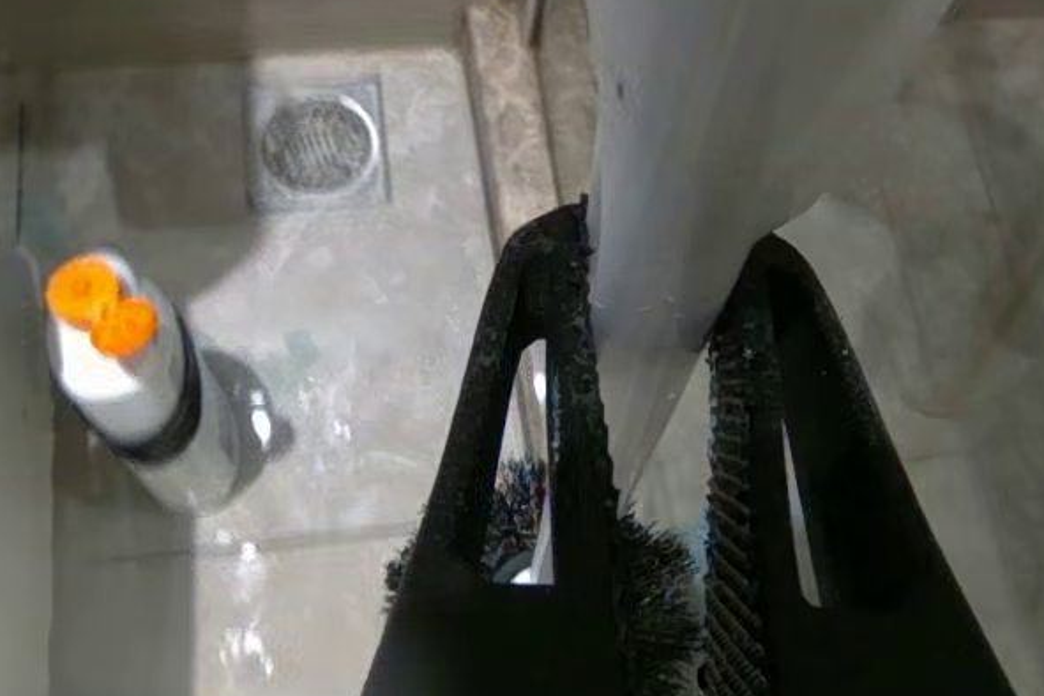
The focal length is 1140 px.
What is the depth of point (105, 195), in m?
0.81
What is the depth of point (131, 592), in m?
0.71
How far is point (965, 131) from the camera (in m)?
0.88
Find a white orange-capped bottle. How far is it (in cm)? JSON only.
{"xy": [126, 355], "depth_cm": 51.5}
